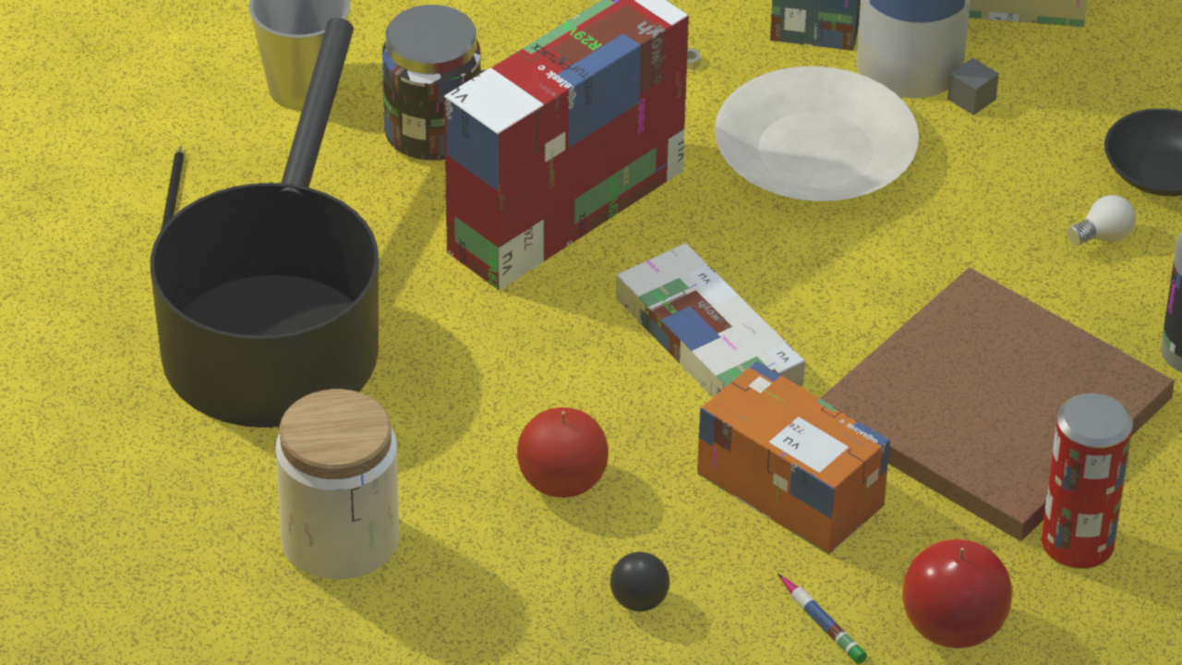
(1) How far should the jaws open to grab the box near column 792, row 457, in m?
Solution: Maybe 0.09 m.
(2) The nut is how far from the camera, in m?
Solution: 3.33 m or so.
(3) Please give distance of the plate near column 816, row 133 from the cup near column 292, row 42. Answer in m.
Solution: Around 0.43 m.
